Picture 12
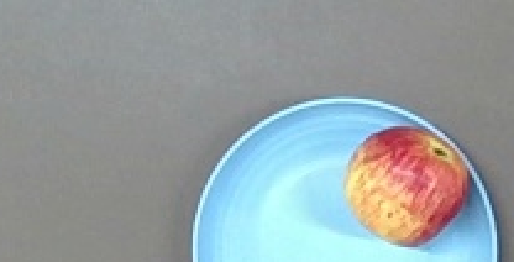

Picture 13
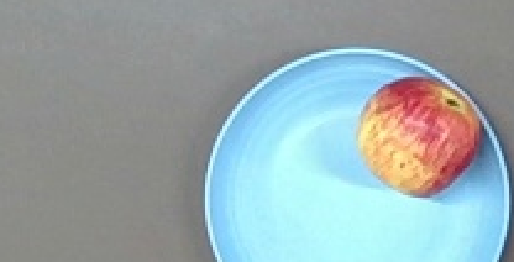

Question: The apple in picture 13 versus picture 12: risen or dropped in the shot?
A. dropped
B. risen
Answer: B. risen

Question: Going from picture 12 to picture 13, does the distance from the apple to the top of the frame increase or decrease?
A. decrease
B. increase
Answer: A. decrease

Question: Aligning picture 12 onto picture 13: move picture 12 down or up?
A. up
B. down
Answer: A. up

